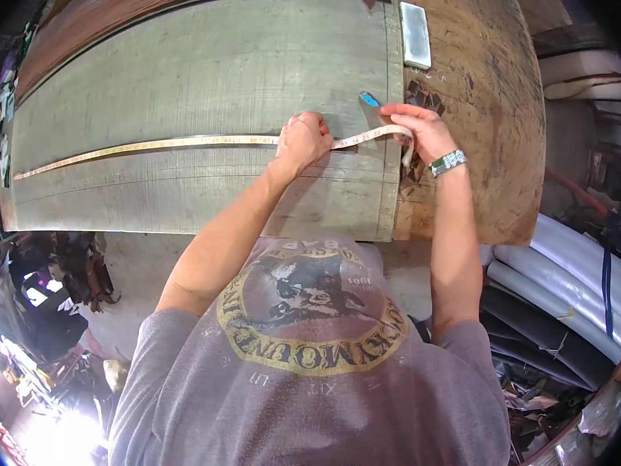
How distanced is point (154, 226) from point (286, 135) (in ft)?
1.209

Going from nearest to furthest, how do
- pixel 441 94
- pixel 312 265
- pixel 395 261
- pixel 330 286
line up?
pixel 330 286, pixel 312 265, pixel 441 94, pixel 395 261

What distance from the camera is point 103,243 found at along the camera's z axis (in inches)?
50.56

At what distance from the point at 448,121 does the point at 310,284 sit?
1.565 feet

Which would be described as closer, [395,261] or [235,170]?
[235,170]

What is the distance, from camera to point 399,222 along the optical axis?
50.7 cm

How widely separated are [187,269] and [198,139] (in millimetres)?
297

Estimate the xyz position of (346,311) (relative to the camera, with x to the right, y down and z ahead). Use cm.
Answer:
(3.6, 7.8, 22.7)

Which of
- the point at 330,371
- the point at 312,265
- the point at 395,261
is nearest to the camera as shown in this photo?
the point at 330,371

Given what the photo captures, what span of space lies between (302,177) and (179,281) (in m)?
0.295

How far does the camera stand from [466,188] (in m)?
0.298

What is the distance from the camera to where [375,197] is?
467 mm

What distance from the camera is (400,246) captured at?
1.504 metres

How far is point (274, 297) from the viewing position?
0.853 ft

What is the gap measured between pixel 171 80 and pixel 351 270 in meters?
0.521

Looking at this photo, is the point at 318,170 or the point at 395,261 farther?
the point at 395,261

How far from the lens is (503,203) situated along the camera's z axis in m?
0.501

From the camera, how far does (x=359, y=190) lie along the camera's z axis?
46.3 centimetres

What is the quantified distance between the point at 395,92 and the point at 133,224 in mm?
659

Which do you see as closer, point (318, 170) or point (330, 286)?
point (330, 286)

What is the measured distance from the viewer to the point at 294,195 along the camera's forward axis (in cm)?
46.2

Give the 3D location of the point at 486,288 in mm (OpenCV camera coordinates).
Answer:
(1570, 474, 1647)

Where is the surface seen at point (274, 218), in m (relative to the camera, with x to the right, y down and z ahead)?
(-0.072, -0.030, 0.474)
